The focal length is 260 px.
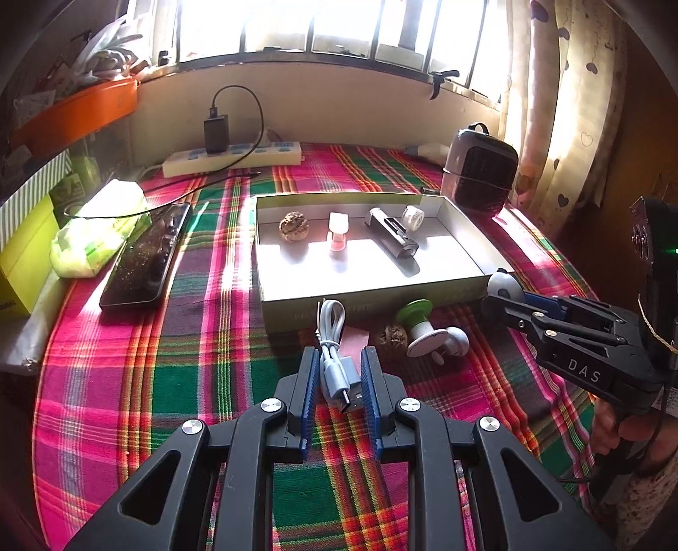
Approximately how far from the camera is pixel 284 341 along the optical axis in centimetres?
18.4

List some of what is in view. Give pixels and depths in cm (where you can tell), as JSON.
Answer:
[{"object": "open box", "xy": [368, 296], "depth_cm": 18.2}, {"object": "window", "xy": [339, 25]}, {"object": "plaid cloth", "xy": [178, 381], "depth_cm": 14.9}]

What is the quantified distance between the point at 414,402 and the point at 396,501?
95 mm

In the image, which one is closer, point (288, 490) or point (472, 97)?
point (288, 490)

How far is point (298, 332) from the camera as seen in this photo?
19.0cm

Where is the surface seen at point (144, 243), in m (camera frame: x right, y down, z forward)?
(-0.209, -0.048, 0.221)

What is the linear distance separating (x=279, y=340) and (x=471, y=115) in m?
0.731

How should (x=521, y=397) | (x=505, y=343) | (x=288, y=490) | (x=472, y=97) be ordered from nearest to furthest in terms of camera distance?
1. (x=288, y=490)
2. (x=521, y=397)
3. (x=505, y=343)
4. (x=472, y=97)

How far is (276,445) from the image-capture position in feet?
0.213

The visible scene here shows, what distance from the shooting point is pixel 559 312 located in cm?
14.3

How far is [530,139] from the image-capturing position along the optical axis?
1.224 ft

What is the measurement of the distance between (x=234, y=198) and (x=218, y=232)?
0.083 metres

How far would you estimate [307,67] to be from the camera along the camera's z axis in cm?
39.2

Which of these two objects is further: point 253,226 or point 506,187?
point 506,187

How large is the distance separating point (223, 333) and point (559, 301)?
26.2 cm

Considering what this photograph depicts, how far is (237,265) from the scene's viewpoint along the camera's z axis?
0.231 meters

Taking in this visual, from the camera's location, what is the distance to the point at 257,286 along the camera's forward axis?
0.709 feet

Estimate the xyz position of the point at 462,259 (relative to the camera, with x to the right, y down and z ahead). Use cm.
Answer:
(14.6, -3.4, 28.1)
